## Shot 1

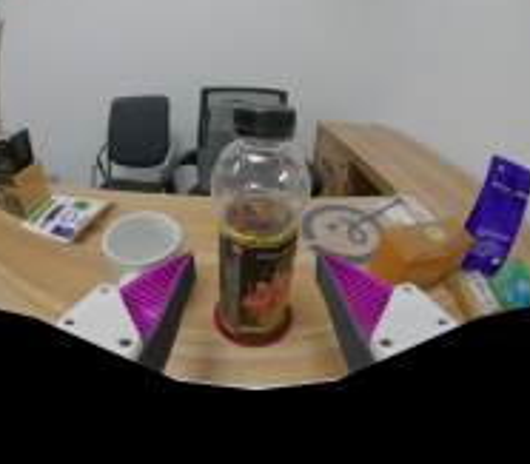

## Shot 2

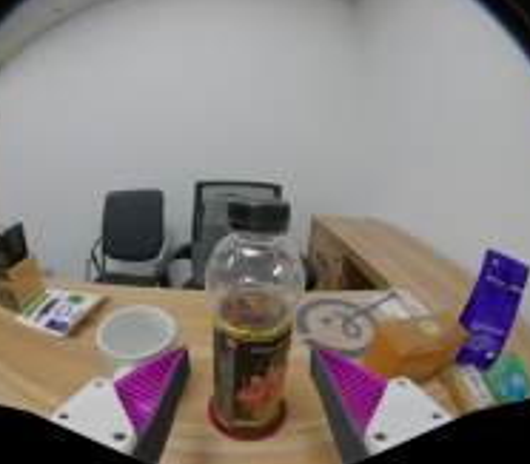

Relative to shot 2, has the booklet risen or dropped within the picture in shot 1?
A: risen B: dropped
A
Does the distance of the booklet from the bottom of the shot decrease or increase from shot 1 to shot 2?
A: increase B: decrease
B
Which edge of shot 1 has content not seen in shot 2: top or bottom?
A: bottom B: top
A
